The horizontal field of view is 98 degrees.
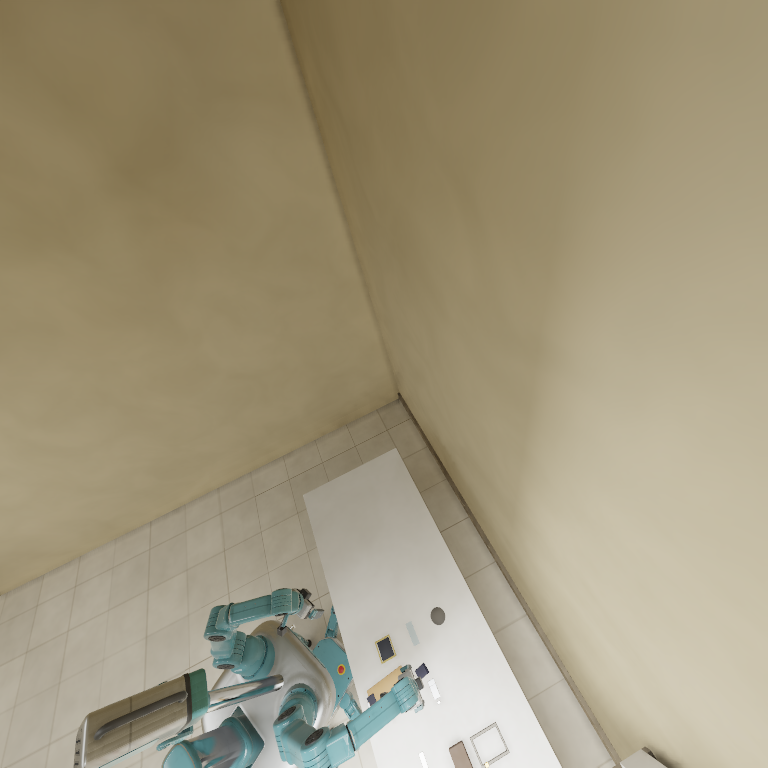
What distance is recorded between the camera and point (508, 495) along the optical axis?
1.35 m

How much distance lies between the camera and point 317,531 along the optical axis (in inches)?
74.99

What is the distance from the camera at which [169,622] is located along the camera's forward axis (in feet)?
8.19

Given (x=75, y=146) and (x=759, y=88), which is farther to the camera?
(x=75, y=146)

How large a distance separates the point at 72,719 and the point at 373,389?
122.89 inches

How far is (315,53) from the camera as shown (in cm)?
110.2

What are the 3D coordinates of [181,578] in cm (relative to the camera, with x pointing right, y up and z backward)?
(-163.5, -157.0, -267.0)

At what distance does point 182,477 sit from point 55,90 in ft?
8.22

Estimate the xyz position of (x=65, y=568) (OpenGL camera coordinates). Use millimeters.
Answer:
(-2827, -1638, -2936)

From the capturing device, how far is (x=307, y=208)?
1.72 m

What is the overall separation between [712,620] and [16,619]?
4516 millimetres

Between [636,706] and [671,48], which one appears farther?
[636,706]

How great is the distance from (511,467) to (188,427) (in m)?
2.27

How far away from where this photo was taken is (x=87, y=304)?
5.316 ft

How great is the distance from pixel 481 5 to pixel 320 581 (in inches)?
112.90

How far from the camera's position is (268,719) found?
134.5 cm

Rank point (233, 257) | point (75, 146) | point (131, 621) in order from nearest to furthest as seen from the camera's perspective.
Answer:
1. point (75, 146)
2. point (233, 257)
3. point (131, 621)

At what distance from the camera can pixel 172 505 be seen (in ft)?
9.84

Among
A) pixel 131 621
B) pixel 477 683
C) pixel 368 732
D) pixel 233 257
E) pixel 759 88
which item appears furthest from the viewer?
pixel 131 621

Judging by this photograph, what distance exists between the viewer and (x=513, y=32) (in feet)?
1.36

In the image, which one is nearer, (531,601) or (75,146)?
(75,146)

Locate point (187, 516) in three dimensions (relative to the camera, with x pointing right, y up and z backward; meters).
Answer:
(-1.772, -1.195, -2.983)

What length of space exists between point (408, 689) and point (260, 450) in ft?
7.48
